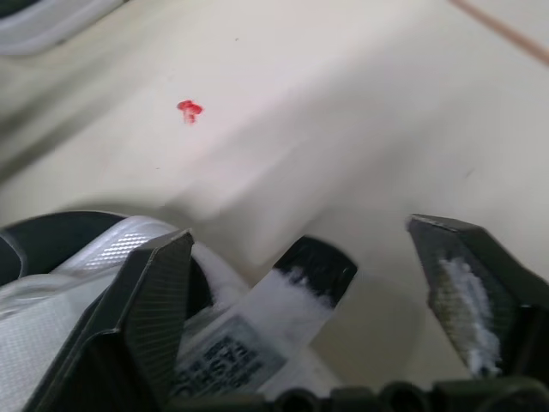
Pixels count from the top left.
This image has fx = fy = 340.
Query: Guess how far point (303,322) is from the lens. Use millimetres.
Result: 90
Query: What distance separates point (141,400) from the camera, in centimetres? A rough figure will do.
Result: 7
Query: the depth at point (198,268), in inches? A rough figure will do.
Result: 4
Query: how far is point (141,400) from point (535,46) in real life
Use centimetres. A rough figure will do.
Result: 18
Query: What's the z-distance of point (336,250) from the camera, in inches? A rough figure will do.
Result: 4
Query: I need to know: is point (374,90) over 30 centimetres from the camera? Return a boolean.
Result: false
